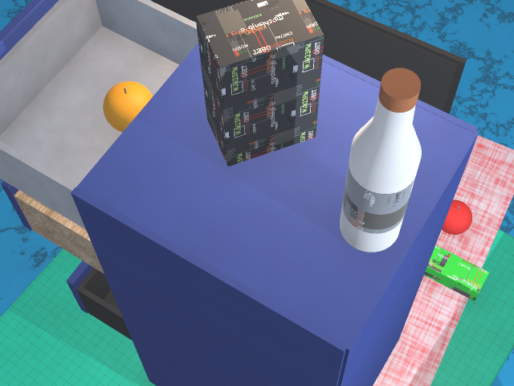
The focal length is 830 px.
<question>The point at (440, 265) or the box seen at (260, 75), which one's closer? Answer in a sentence.</question>
<answer>The box seen at (260, 75) and the point at (440, 265) differ in depth, and the closer of them is the box seen at (260, 75).</answer>
<question>how far is it the bottle seen at (382, 166) to the box seen at (260, 75)
Answer in a sentence.</question>
<answer>The actual distance between the bottle seen at (382, 166) and the box seen at (260, 75) is close to 14.8 centimetres.</answer>
<question>which one is more distant the bottle seen at (382, 166) or the point at (473, 268)
Answer in a sentence.</question>
<answer>In terms of distance to the camera, between the bottle seen at (382, 166) and the point at (473, 268) the larger belongs to the point at (473, 268).</answer>
